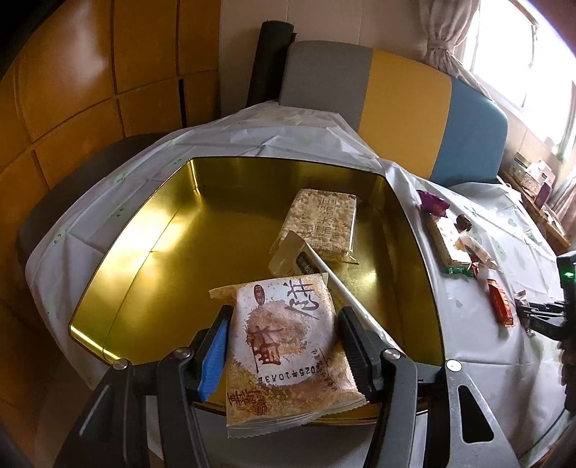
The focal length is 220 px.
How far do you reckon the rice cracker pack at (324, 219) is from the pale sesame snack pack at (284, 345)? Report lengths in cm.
15.8 centimeters

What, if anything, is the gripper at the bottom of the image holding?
The gripper is holding a clear-wrapped pack of tan food with reddish-brown pieces in it.

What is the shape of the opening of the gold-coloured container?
Rectangular with rounded corners.

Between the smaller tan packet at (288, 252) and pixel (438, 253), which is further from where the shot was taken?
Pixel (438, 253)

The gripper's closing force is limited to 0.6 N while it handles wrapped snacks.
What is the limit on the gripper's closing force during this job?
The closing force is limited to 0.6 N.

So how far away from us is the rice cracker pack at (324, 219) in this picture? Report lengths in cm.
22.9 centimeters

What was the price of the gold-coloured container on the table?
Cannot be determined from the photo.

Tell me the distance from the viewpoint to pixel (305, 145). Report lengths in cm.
43.2 centimeters

